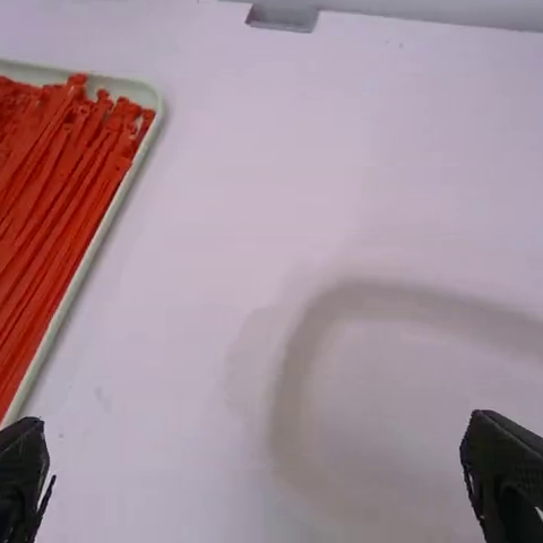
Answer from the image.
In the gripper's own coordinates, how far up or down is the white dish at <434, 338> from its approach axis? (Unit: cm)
Shift 8.1 cm down.
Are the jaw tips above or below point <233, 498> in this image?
In the image, the jaw tips are above point <233, 498>.
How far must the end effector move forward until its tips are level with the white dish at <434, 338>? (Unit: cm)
16.0 cm or so.
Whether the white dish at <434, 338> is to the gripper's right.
yes
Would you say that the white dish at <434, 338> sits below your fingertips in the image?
No.
